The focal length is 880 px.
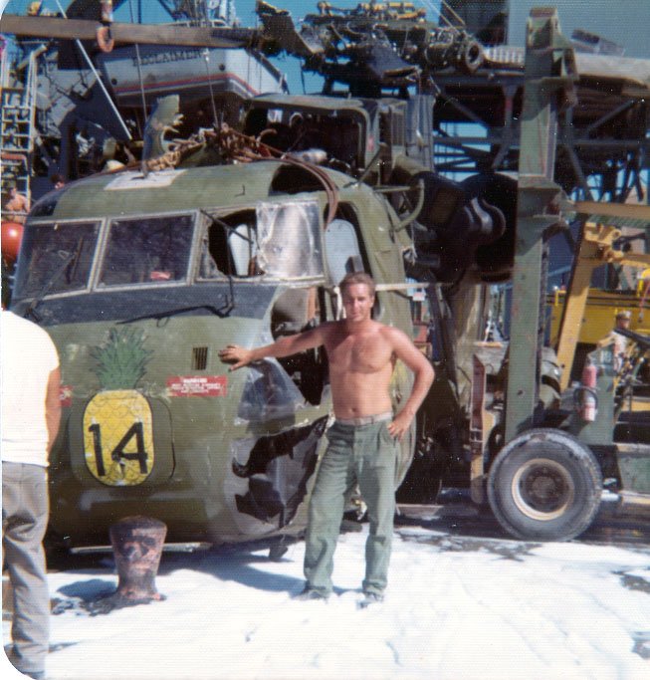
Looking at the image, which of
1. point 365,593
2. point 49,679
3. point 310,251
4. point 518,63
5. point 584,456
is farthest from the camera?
point 518,63

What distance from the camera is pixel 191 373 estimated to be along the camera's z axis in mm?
5398

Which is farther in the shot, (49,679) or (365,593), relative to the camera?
(365,593)

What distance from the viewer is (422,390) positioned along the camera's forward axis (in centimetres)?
515

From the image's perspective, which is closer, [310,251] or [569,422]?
[310,251]

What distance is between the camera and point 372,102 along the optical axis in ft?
26.9

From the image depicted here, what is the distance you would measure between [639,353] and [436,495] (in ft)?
7.63

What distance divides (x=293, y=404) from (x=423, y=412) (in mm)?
3122

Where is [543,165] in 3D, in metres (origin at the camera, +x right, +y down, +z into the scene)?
(1.89, -1.50, 7.56)

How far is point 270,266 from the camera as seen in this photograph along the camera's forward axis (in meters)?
5.97

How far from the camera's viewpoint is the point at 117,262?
20.0 feet

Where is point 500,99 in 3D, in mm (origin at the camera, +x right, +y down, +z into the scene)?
(1825, -2509, 9125)

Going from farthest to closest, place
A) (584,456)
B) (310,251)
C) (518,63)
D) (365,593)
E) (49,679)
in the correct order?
(518,63), (584,456), (310,251), (365,593), (49,679)

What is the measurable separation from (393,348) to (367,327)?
20 cm

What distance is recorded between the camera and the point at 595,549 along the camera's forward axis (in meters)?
6.96

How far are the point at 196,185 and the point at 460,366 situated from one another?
389cm

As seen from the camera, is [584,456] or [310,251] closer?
[310,251]

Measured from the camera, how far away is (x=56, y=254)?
6.29 metres

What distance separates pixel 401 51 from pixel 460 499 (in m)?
5.92

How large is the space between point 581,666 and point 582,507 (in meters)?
3.05

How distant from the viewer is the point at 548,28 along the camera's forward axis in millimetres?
7434

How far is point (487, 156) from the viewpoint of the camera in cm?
909

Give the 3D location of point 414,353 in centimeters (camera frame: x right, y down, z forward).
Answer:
(53, 8, 522)
